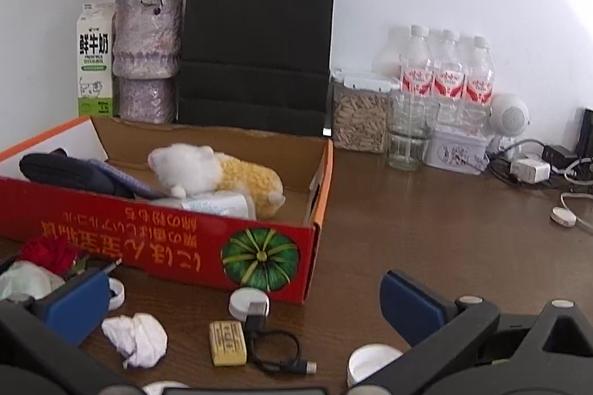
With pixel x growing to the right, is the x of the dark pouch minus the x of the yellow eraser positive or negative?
negative
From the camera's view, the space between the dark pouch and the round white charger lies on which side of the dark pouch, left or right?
right
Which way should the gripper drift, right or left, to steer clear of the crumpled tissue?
right
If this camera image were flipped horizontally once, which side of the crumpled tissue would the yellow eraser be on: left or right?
left
